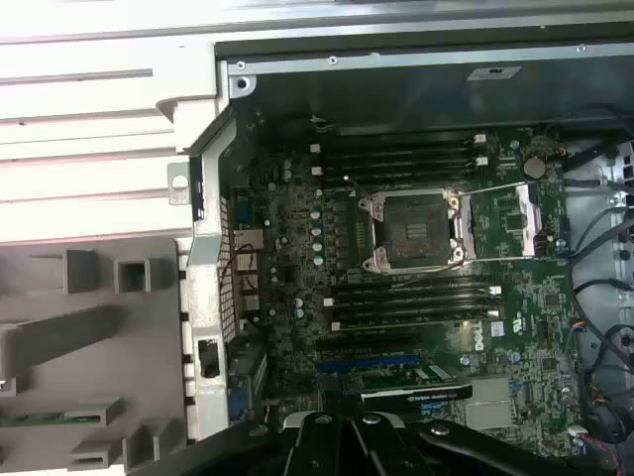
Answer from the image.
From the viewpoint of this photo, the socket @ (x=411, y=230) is 0.359 m away.
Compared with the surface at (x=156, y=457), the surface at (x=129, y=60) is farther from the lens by 0.055 m.
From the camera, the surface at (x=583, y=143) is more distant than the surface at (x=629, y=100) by 0.068 m.
